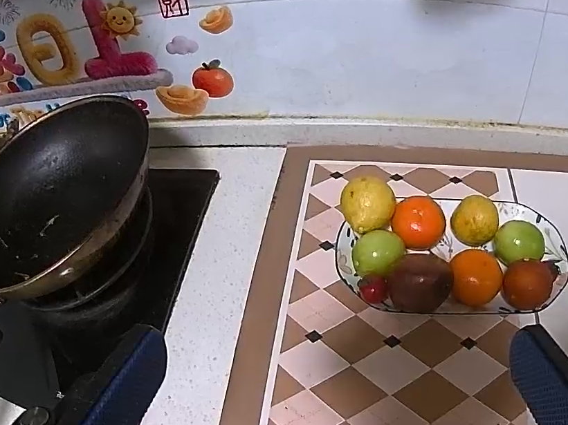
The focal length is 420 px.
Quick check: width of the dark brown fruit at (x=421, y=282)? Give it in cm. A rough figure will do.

6 centimetres

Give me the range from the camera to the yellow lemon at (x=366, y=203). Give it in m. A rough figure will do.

0.45 metres

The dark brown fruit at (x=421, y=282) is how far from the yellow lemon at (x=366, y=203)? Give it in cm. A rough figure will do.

11 centimetres

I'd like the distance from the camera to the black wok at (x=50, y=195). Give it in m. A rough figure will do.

0.50 metres

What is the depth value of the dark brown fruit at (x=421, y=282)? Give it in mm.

390 millimetres

